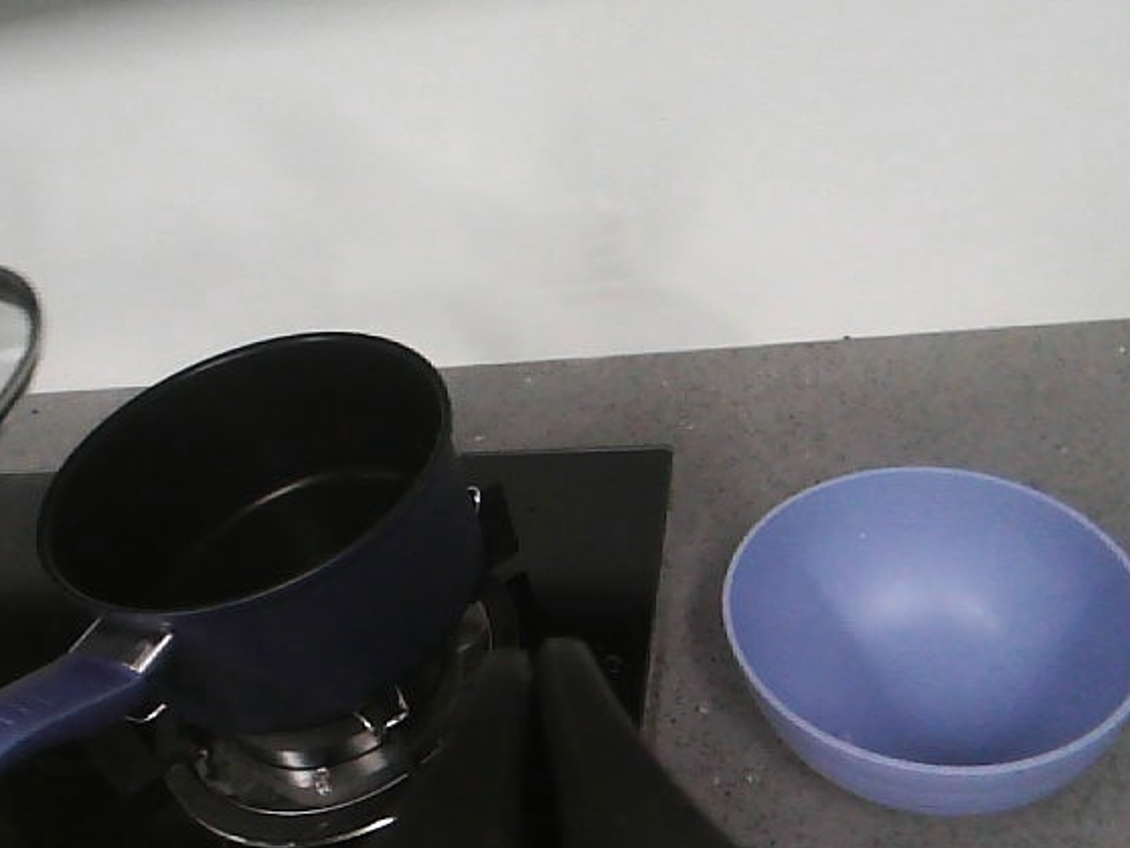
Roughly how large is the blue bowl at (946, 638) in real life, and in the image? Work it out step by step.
Physical span: about 14.6 cm
Edges: (744, 541), (1119, 728)
Span in the image = sqrt((1119 - 744)^2 + (728 - 541)^2) = 419 px
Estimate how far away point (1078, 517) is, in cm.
38.2
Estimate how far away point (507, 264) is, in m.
0.622
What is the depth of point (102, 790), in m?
0.466
